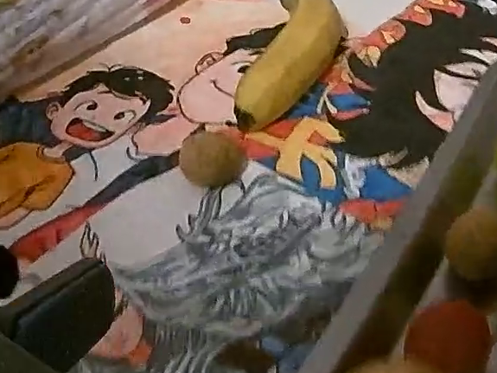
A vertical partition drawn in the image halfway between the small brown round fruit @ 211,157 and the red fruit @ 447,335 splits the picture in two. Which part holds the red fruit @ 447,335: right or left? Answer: Right
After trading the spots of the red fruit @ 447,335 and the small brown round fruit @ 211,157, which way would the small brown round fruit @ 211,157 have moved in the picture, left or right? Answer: Right
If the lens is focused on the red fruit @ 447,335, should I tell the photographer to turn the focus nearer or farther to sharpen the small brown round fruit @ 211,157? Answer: Farther
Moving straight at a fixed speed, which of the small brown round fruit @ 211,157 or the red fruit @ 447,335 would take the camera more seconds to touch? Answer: The small brown round fruit
